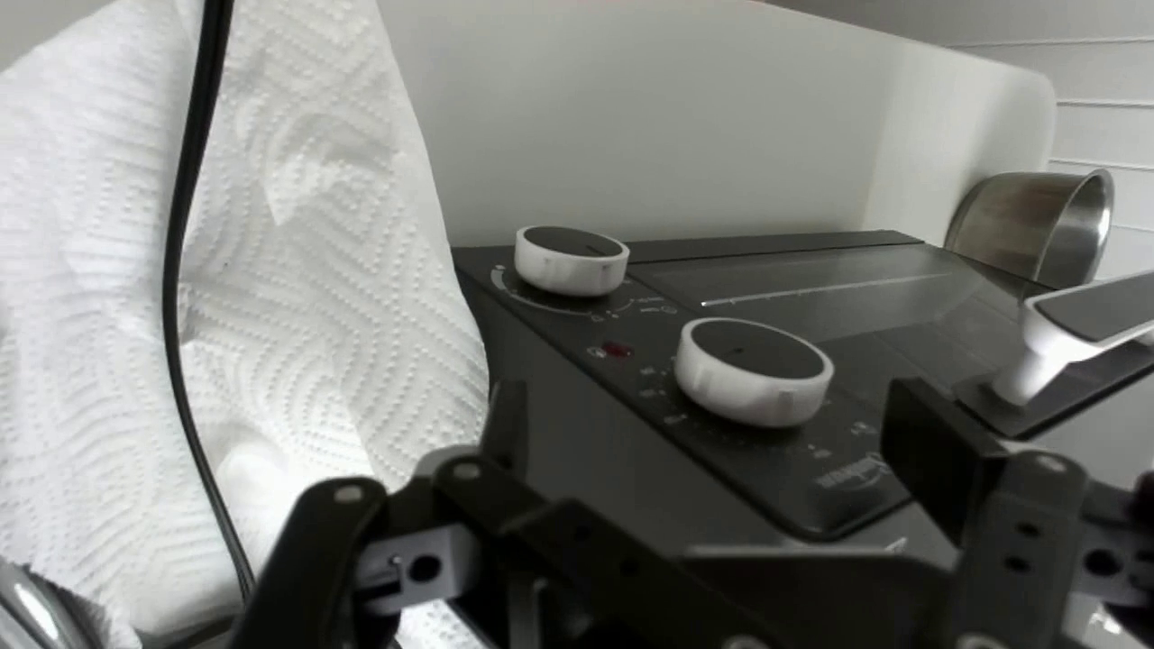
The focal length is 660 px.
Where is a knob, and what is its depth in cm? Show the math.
Location: (755, 375)
Endpoints: (677, 352), (824, 394)
Apparent size = √((824 − 677)² + (394 − 352)²) = 153 px
True size ≈ 4.0 cm
Distance = focal length × true size ÷ apparent size = 660 × 4.0 ÷ 153 = 17.3 cm
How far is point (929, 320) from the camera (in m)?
0.307
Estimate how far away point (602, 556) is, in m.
0.086
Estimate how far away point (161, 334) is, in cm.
22.8
